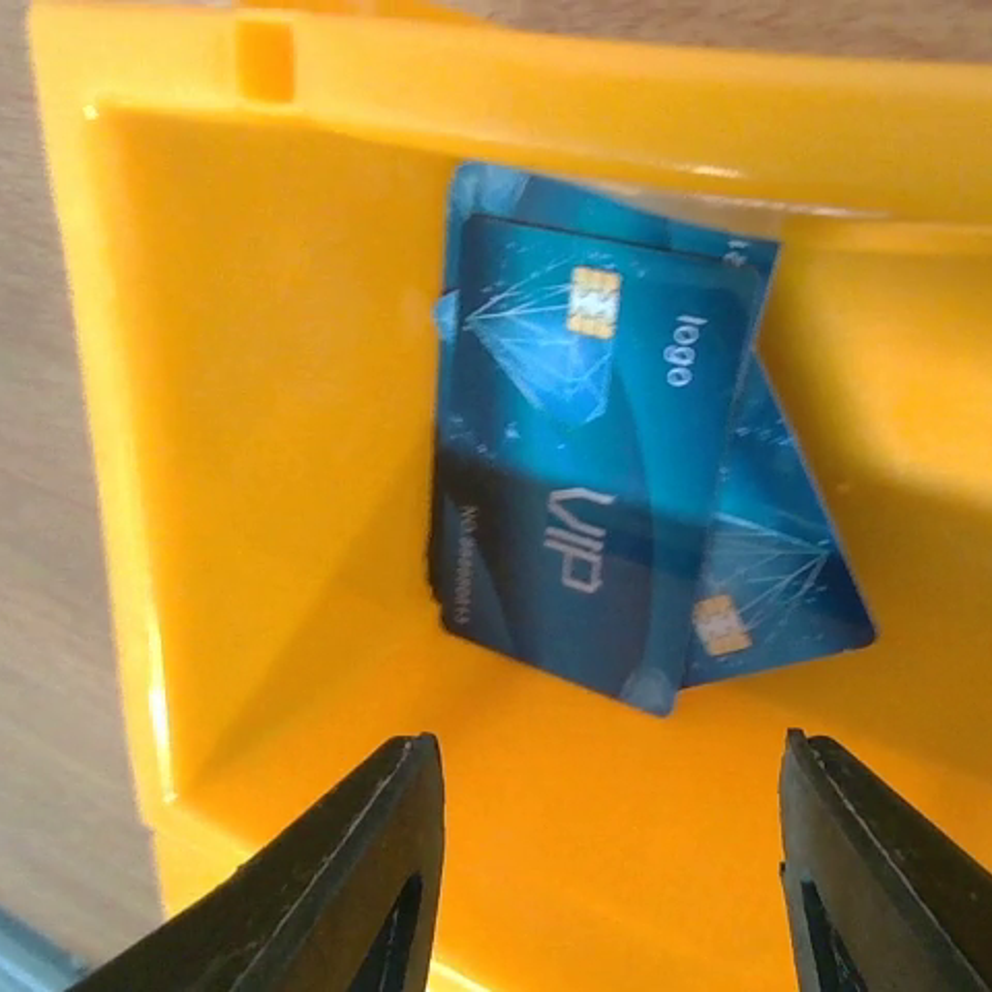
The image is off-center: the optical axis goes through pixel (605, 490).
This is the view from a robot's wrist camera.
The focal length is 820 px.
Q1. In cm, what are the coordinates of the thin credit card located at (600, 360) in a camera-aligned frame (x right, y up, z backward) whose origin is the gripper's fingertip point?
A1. -0.2, 5.6, -4.2

